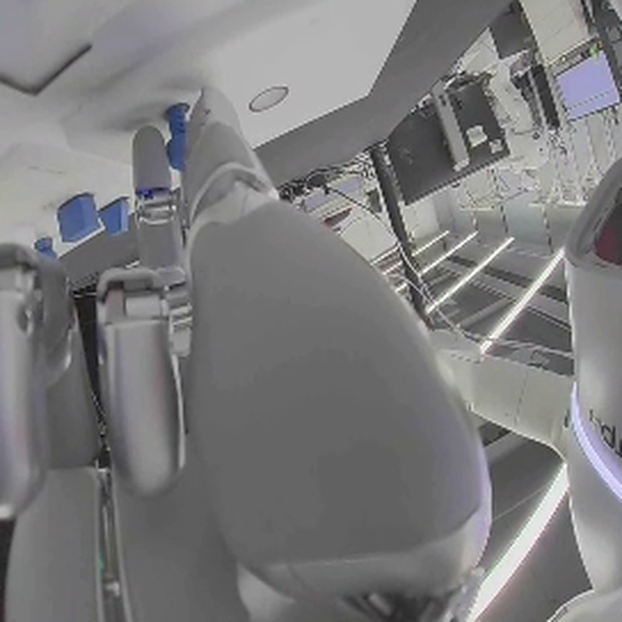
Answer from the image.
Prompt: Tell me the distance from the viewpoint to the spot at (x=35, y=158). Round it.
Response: 8 centimetres.

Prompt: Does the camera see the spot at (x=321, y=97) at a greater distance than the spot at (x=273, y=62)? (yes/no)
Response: Yes.

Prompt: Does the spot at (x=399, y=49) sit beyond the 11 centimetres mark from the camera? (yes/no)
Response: Yes.

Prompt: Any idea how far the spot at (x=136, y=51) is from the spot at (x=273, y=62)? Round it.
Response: 6 centimetres.

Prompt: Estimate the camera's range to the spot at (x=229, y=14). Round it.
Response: 7 centimetres.

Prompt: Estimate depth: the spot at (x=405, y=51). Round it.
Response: 18 centimetres.

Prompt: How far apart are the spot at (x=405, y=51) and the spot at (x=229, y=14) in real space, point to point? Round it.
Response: 16 centimetres.

